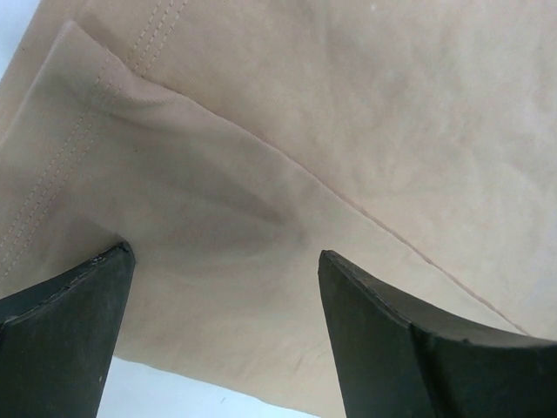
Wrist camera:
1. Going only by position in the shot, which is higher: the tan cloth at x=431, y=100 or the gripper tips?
the tan cloth at x=431, y=100
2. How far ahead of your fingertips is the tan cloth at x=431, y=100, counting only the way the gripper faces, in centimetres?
5.2 cm
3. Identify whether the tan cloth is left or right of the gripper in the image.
right
